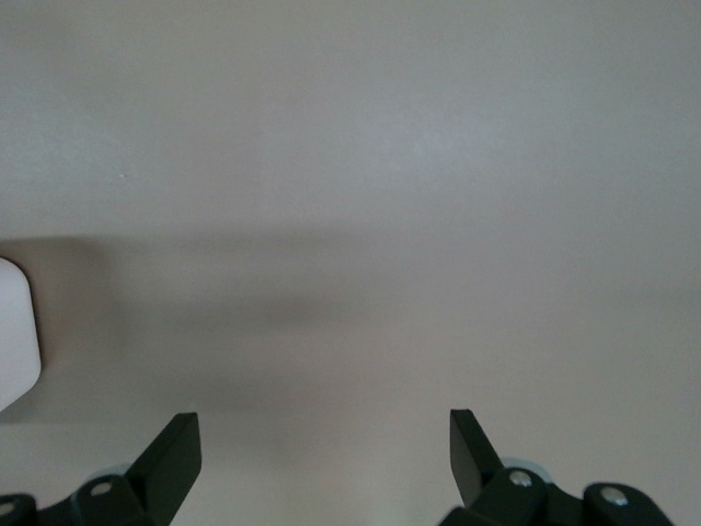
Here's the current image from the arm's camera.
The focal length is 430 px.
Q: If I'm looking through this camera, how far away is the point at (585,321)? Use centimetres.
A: Its depth is about 56.1 cm.
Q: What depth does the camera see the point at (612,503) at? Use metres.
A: I'd estimate 0.093 m.
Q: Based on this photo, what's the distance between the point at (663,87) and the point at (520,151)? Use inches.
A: About 7.1 in.
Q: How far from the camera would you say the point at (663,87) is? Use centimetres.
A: About 50.2 cm from the camera.
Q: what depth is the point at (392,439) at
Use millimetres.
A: Estimated at 599 mm.
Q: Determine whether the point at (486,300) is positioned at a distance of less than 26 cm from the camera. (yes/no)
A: no
